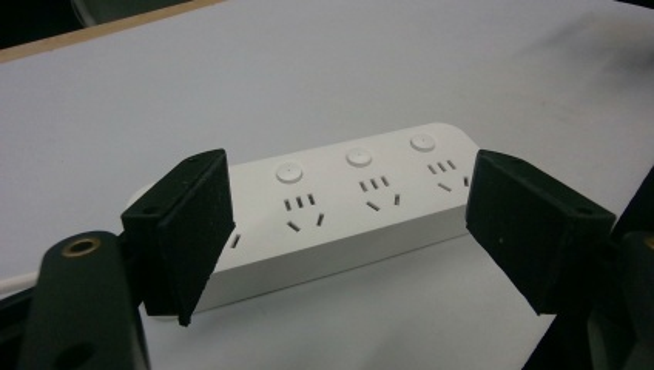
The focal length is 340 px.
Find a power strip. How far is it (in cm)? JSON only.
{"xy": [347, 204], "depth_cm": 17.4}
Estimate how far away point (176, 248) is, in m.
0.08
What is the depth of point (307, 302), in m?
0.17
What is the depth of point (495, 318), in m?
0.16
